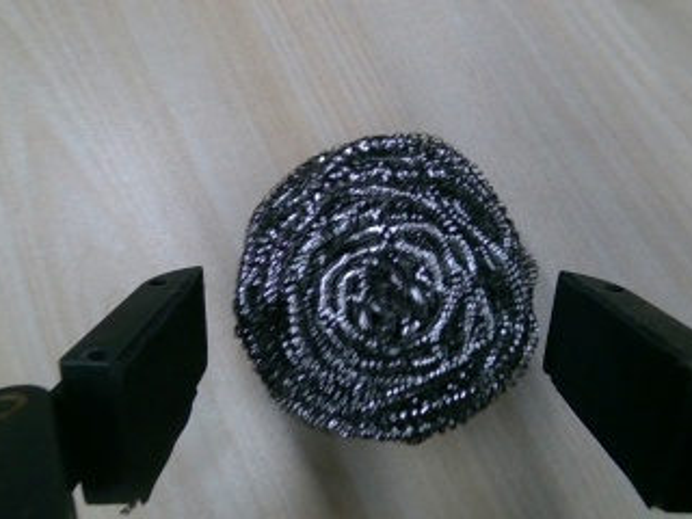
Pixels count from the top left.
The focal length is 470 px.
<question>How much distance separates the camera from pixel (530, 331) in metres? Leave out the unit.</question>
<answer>0.088</answer>
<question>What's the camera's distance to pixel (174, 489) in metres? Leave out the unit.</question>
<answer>0.118</answer>
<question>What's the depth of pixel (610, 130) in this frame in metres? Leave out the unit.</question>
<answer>0.122</answer>
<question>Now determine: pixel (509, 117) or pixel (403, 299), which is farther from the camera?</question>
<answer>pixel (509, 117)</answer>
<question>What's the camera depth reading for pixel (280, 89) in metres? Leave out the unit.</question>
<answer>0.126</answer>
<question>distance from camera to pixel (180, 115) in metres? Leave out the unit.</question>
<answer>0.127</answer>
